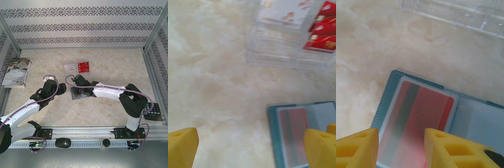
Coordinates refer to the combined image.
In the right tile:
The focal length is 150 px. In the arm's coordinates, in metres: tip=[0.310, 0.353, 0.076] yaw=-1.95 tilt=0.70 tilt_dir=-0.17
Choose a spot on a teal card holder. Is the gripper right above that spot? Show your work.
Teal card holder: pixel (482, 119)
Where the gripper would land: (410, 128)
Gap right in the picture ≈ 0.067 m
Gap up in the picture ≈ 0.008 m
Picture right, in the arm's axes = (cos(yaw), sin(yaw)) = (cos(-1.95), sin(-1.95)) = (-0.370, -0.929)
Picture up, in the arm's axes = (-sin(yaw), cos(yaw)) = (0.929, -0.370)
Move = gap right × picture right + gap up × picture up = 0.067 × (-0.370, -0.929) + 0.008 × (0.929, -0.370) = (-0.017, -0.065) m
Target = tip + move = (0.310, 0.353) + (-0.017, -0.065) = (0.293, 0.288) m
Length of the move = √((-0.017)² + (-0.065)²) = 0.067 m
Lined up (within 0.02 m)? 0.067 ≥ 0.02, so no
